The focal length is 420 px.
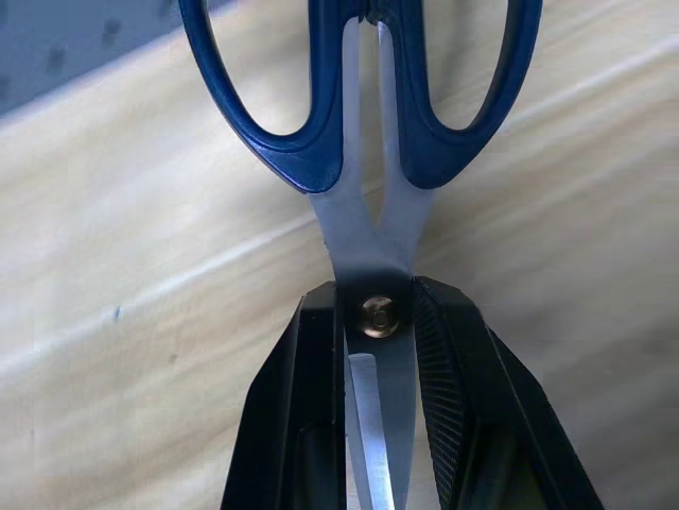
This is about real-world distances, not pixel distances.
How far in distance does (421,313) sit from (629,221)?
93 millimetres

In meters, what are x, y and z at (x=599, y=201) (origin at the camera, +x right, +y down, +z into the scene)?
(0.087, -0.019, 0.138)

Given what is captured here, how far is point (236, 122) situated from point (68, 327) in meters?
0.121

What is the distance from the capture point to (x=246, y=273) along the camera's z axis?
0.152m

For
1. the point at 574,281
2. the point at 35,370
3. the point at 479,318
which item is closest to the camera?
the point at 479,318

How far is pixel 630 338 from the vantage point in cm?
12.7

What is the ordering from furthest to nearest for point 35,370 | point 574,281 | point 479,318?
point 35,370 > point 574,281 > point 479,318

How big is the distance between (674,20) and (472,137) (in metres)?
0.121

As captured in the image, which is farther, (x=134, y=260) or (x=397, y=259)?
(x=134, y=260)

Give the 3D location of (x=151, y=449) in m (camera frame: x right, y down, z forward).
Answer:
(-0.064, 0.066, 0.143)

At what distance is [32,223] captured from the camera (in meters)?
0.170

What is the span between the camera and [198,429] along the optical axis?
0.142m

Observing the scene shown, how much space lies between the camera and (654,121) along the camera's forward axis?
140 mm

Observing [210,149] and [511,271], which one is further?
[210,149]

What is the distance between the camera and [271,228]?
154 millimetres

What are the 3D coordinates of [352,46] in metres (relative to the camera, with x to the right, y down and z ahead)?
(0.003, -0.044, 0.087)

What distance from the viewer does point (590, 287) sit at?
13.2 centimetres

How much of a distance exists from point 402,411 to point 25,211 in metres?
0.170

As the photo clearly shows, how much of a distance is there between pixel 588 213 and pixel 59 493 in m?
0.204

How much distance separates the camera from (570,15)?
0.499 ft

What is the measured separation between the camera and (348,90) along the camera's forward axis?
88mm

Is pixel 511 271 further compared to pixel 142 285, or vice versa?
pixel 142 285

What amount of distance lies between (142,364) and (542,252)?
14.4cm
